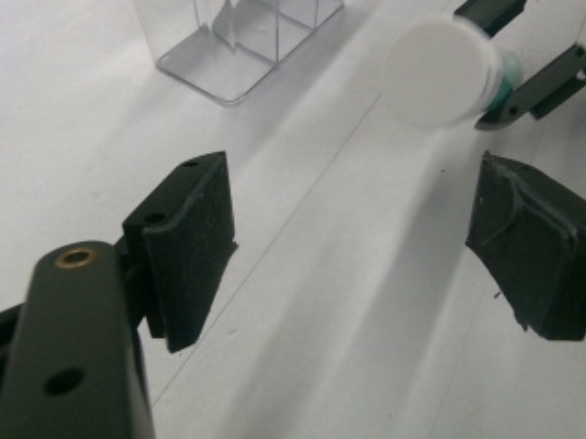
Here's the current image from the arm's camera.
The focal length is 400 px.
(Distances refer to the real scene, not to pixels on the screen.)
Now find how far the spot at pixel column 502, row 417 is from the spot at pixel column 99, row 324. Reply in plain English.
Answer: Straight line: 149 mm.
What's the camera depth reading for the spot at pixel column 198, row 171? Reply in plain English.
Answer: It's about 99 mm away.
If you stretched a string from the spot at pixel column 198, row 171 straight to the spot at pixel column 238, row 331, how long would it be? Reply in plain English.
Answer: Best guess: 83 mm.
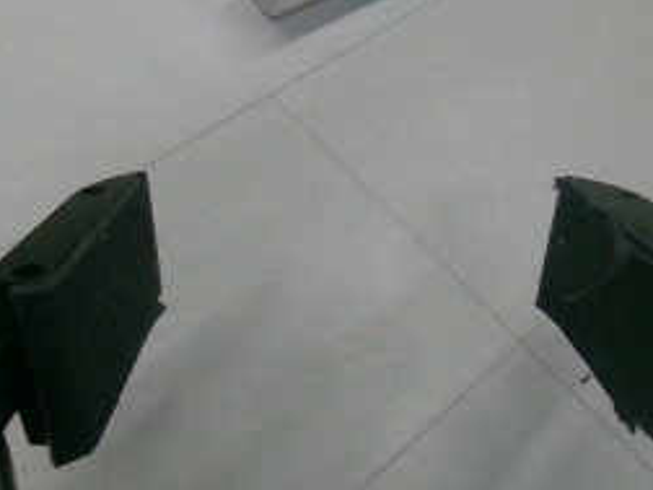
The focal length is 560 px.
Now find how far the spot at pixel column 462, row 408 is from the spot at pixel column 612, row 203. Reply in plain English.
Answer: Straight line: 50 mm.
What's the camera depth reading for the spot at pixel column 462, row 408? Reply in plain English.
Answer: It's about 116 mm away.
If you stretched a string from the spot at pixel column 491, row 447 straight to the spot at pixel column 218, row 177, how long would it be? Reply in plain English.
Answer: Best guess: 89 mm.
